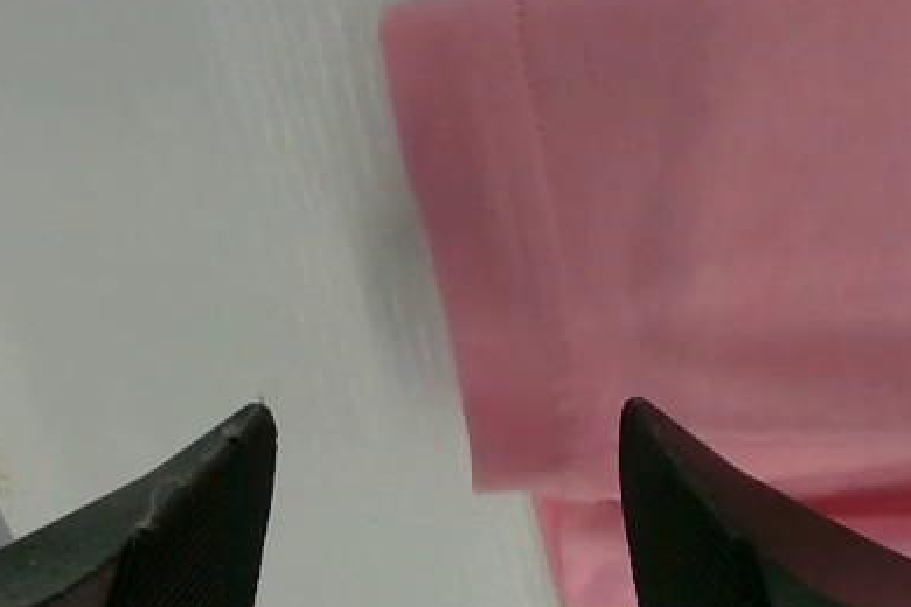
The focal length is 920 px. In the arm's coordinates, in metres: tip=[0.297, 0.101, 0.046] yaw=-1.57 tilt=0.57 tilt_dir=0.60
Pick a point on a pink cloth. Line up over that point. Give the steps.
Pink cloth: pixel (832, 192)
Where the gripper would land: (496, 337)
Gap right in the picture ≈ 0.055 m
Gap up in the picture ≈ 0.035 m
Picture right, in the arm's axes = (cos(yaw), sin(yaw)) = (cos(-1.57), sin(-1.57)) = (0.001, -1.000)
Picture up, in the arm's axes = (-sin(yaw), cos(yaw)) = (1.000, 0.001)
Move = gap right × picture right + gap up × picture up = 0.055 × (0.001, -1.000) + 0.035 × (1.000, 0.001) = (0.035, -0.055) m
Goal = tip + move = (0.297, 0.101) + (0.035, -0.055) = (0.332, 0.046) m
Distance to move = √(0.035² + (-0.055)²) = 0.065 m
Lined up already (within 0.02 m)? 0.065 ≥ 0.02, so no
